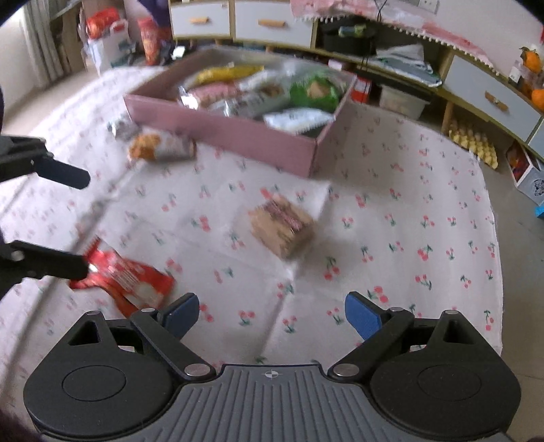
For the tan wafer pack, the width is 0.05 m.
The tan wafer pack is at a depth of 0.18 m.
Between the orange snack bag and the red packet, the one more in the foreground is the red packet.
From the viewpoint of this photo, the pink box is 0.23 m away.
